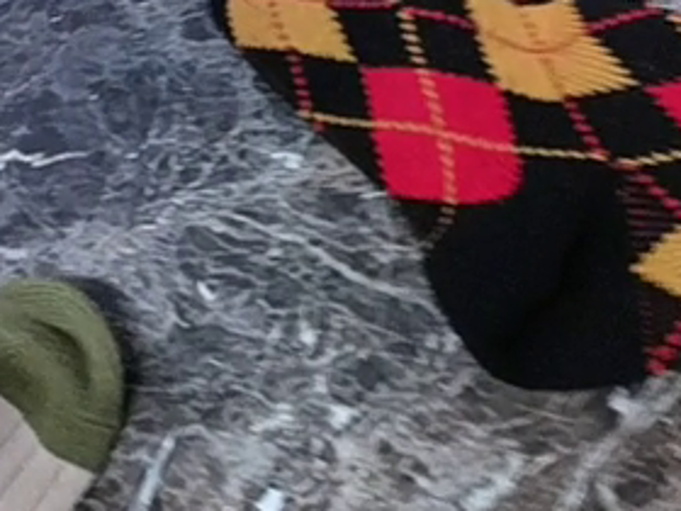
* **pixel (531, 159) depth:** 0.183 m.
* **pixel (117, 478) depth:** 0.194 m.
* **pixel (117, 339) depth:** 0.211 m.
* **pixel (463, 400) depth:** 0.173 m.
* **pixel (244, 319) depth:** 0.201 m.
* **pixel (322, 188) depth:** 0.209 m.
